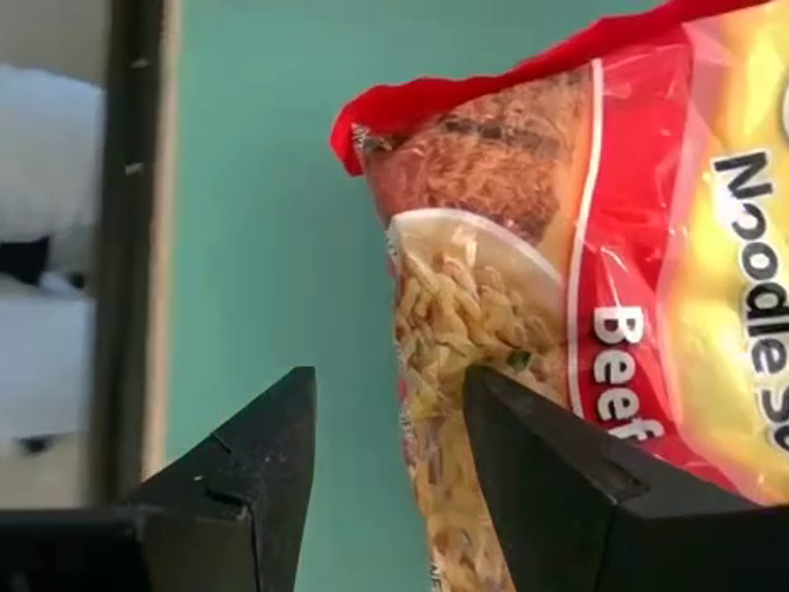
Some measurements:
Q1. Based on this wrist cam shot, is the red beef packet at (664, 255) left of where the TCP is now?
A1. no

